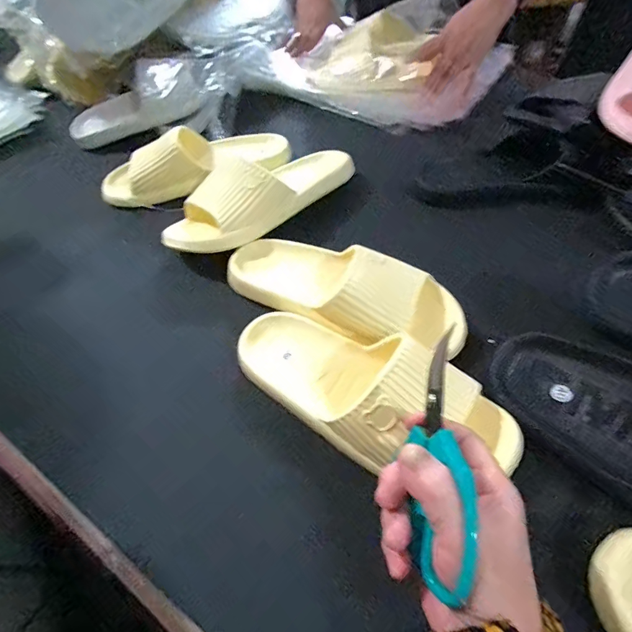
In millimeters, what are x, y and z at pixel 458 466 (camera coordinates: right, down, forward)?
(77, 82, 216)

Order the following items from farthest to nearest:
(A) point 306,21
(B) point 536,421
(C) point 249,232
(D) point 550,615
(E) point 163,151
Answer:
(A) point 306,21 → (E) point 163,151 → (C) point 249,232 → (B) point 536,421 → (D) point 550,615

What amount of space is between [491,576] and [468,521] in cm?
2.7

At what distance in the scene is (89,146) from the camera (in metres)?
0.665

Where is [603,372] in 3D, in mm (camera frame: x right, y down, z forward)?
(225, 45, 312)

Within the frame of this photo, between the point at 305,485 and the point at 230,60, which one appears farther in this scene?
the point at 230,60

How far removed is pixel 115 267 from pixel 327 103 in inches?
17.04

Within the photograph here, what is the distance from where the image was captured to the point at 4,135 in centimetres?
66.5

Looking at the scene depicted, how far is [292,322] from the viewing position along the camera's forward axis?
386 millimetres

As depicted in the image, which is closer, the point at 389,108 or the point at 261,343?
the point at 261,343

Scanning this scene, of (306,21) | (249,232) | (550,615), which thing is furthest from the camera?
(306,21)

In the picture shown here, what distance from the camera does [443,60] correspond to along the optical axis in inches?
24.76

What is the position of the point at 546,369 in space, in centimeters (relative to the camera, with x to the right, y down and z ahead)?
(19.2, 4.5, 33.2)

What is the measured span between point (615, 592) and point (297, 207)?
1.449ft

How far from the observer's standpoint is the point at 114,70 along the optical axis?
0.648 metres

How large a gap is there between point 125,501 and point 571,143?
2.310ft

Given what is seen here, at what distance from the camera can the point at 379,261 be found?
1.285 feet

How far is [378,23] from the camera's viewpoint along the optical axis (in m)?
0.673

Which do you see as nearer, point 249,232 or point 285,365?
point 285,365

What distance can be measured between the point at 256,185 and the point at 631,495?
1.444ft

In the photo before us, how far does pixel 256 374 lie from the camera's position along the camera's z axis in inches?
14.59

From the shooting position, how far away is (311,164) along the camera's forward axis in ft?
1.798

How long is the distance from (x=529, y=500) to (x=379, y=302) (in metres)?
0.200
